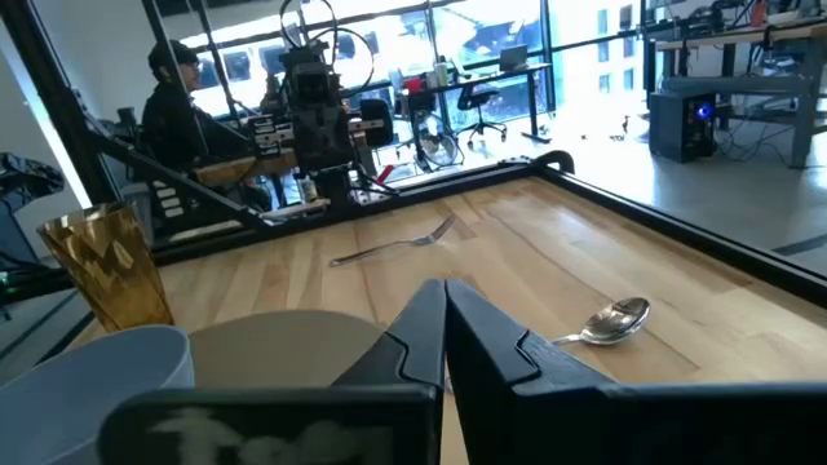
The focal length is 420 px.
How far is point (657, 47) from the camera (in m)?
3.51
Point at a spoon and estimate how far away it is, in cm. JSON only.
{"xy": [618, 320], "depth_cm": 33.8}
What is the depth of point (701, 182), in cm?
270.7
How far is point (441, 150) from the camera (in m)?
4.34
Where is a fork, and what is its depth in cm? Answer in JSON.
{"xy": [423, 240], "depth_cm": 61.0}
